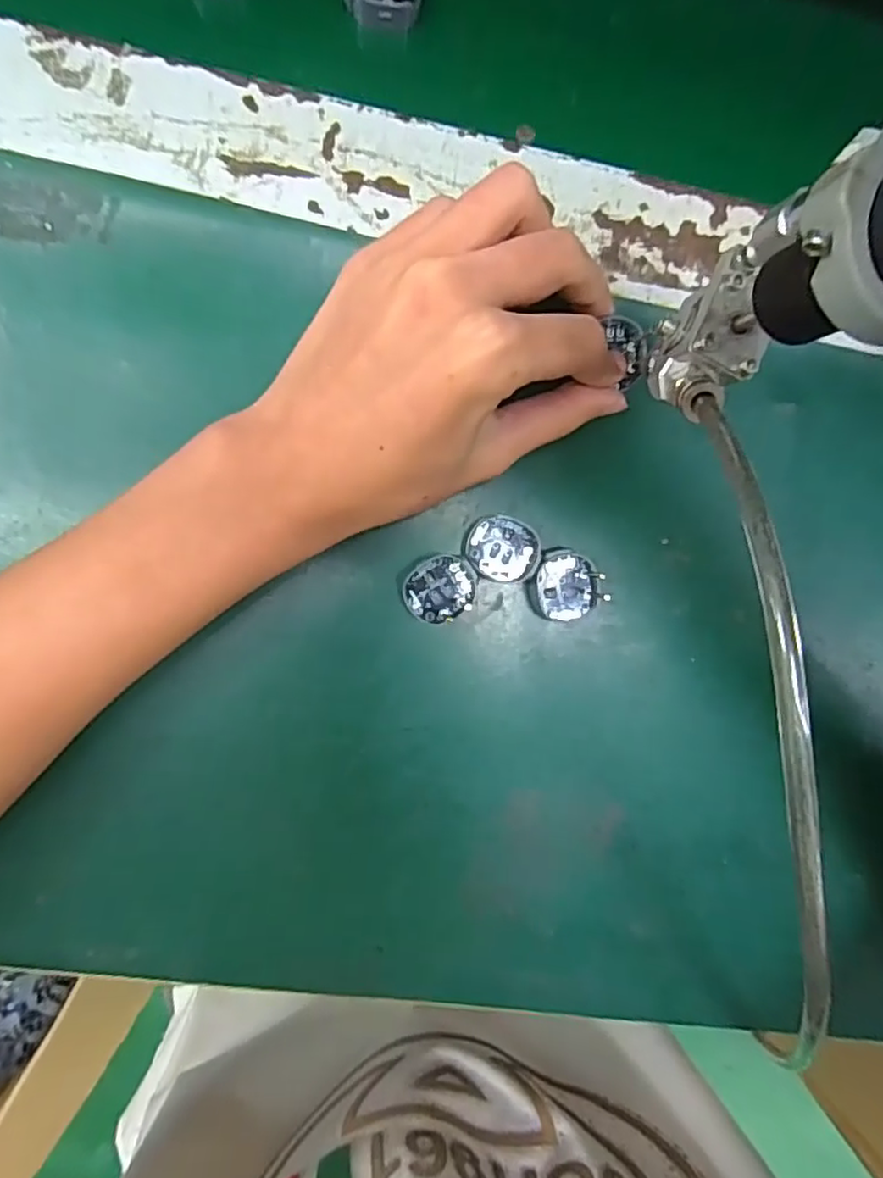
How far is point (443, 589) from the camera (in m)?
0.247
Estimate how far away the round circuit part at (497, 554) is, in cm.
25.3
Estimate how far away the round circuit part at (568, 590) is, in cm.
25.8
